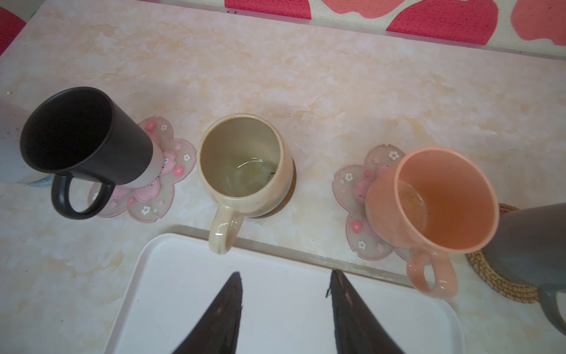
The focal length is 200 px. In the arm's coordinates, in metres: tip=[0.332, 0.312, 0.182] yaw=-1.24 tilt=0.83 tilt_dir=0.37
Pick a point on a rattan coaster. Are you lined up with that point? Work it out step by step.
Rattan coaster: at (495, 275)
Where the gripper would land if lowered vertically: (288, 262)
Offset right in the image ≈ 0.247 m
Offset up in the image ≈ -0.015 m
Image right, in the arm's axes = (cos(yaw), sin(yaw)) = (cos(-1.24), sin(-1.24)) = (0.325, -0.946)
Image up, in the arm's axes = (-sin(yaw), cos(yaw)) = (0.946, 0.325)
Move = offset right × image right + offset up × image up = 0.247 × (0.325, -0.946) + (-0.015) × (0.946, 0.325) = (0.066, -0.239) m
New position = tip + move = (0.332, 0.312) + (0.066, -0.239) = (0.398, 0.073) m
Length of the move = √(0.066² + (-0.239)²) = 0.248 m
Lined up (within 0.02 m)? 0.248 ≥ 0.02, so no
